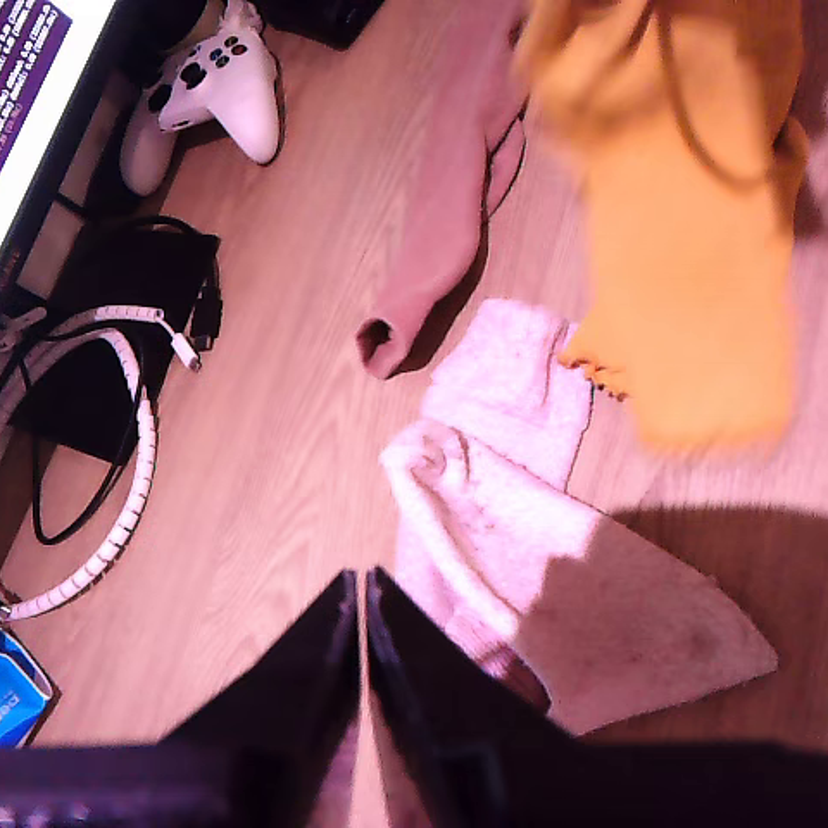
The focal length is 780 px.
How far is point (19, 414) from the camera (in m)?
0.621
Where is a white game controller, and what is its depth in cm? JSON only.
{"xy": [211, 88], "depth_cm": 56.1}
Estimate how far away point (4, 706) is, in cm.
49.6
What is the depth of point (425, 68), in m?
0.510
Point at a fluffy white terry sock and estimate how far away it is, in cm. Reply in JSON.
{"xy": [530, 537], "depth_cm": 32.7}
